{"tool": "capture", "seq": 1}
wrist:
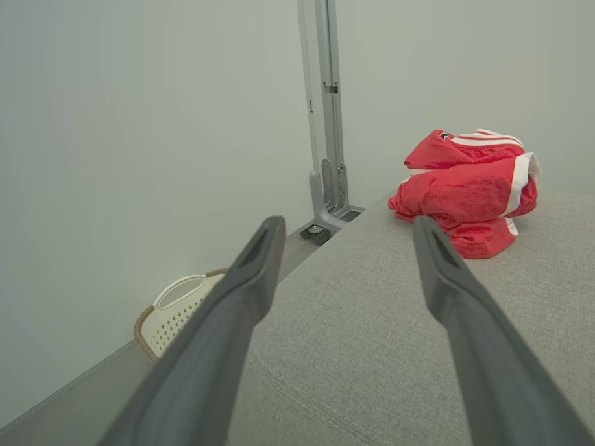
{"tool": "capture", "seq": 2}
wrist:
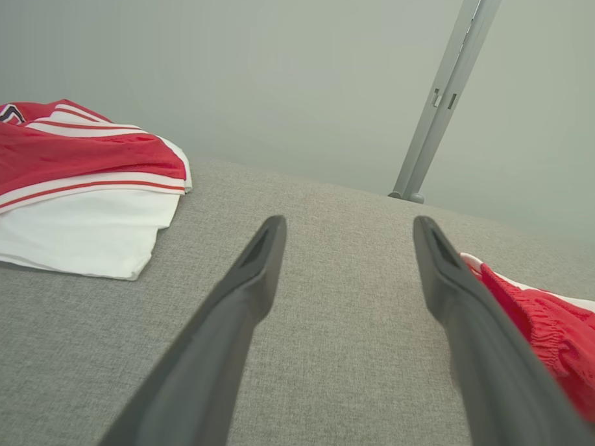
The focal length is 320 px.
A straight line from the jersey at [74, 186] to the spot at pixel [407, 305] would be 29 cm long.
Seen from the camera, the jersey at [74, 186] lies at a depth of 28 cm.
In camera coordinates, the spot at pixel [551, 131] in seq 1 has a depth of 59 cm.
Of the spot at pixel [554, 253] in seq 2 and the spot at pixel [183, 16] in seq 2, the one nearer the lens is the spot at pixel [554, 253] in seq 2.
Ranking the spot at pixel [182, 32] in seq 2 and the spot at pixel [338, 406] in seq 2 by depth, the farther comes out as the spot at pixel [182, 32] in seq 2.
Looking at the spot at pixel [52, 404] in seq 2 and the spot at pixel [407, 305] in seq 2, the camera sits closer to the spot at pixel [52, 404] in seq 2.
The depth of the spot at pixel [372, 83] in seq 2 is 59 cm.
